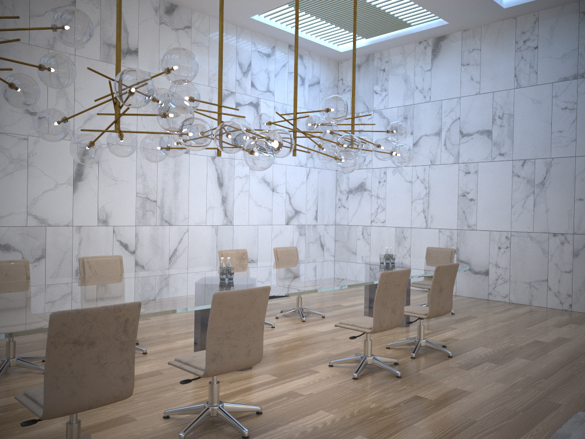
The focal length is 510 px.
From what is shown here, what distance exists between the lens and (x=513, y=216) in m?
8.86

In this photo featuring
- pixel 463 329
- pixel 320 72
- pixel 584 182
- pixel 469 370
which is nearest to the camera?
pixel 469 370

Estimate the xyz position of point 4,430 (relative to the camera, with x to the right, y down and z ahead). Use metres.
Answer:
(-1.94, 1.43, 3.42)

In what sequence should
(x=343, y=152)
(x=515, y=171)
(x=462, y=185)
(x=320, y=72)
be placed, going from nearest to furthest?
(x=343, y=152) → (x=515, y=171) → (x=462, y=185) → (x=320, y=72)

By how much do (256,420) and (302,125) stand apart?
3.57m

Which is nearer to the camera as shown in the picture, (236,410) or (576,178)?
(236,410)

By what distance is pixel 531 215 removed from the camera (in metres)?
8.65

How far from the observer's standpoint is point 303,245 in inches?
431

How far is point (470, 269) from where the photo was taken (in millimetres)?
9416

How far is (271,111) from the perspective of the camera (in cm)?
1019

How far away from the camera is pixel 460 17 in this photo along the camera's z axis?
8.91 m

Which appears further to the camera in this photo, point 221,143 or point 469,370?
point 469,370

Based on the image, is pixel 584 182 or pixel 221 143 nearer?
pixel 221 143

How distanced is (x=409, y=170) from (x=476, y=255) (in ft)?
7.22

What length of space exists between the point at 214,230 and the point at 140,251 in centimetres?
150

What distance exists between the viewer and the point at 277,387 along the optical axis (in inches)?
172

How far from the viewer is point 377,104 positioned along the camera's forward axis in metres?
10.9

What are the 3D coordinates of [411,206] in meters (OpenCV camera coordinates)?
(2.42, -0.26, 10.30)

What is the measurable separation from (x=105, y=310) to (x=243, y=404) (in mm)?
1510

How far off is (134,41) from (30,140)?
2318mm

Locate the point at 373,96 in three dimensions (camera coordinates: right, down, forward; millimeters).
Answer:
(1761, -2651, 10961)

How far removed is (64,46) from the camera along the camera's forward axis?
7.29 meters

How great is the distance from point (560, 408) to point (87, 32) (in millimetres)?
4629
